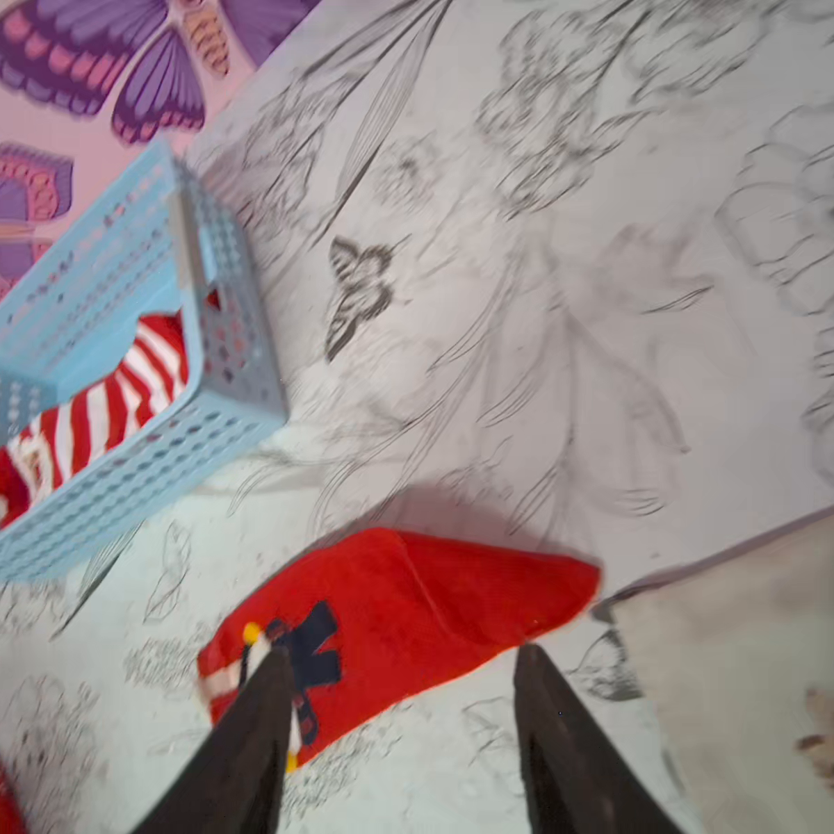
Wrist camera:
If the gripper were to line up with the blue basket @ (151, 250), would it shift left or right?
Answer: left
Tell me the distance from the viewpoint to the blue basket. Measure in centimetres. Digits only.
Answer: 39.5
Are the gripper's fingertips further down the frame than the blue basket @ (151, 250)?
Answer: yes
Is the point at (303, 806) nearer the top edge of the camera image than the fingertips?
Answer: no
